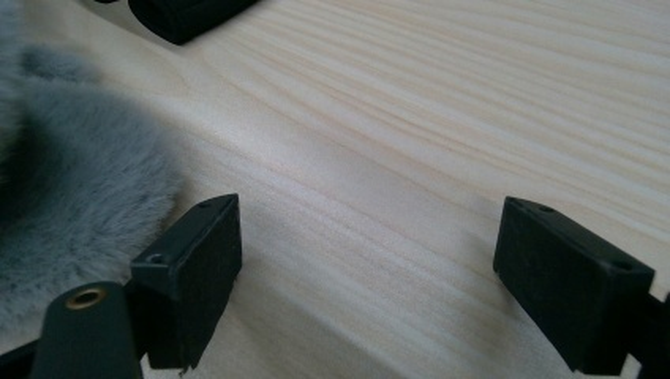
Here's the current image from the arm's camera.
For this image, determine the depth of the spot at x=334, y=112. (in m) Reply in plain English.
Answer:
Measured from the camera, the spot at x=334, y=112 is 0.133 meters away.
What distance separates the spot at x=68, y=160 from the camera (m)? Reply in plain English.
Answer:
The spot at x=68, y=160 lies at roughly 0.102 meters from the camera.
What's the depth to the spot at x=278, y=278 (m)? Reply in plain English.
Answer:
From the viewpoint of this photo, the spot at x=278, y=278 is 0.103 meters away.
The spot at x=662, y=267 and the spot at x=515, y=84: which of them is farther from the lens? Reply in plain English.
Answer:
In terms of distance to the camera, between the spot at x=662, y=267 and the spot at x=515, y=84 the larger belongs to the spot at x=515, y=84.
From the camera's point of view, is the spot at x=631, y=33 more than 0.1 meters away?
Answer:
Yes.
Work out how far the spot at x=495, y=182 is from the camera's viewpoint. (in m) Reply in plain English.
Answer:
The spot at x=495, y=182 sits 0.118 meters from the camera.
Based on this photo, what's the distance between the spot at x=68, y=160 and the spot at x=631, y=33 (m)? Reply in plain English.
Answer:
As the crow flies, the spot at x=68, y=160 to the spot at x=631, y=33 is 0.226 meters.
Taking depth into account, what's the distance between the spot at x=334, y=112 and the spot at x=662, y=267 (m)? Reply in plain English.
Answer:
The distance of the spot at x=334, y=112 from the spot at x=662, y=267 is about 0.117 meters.
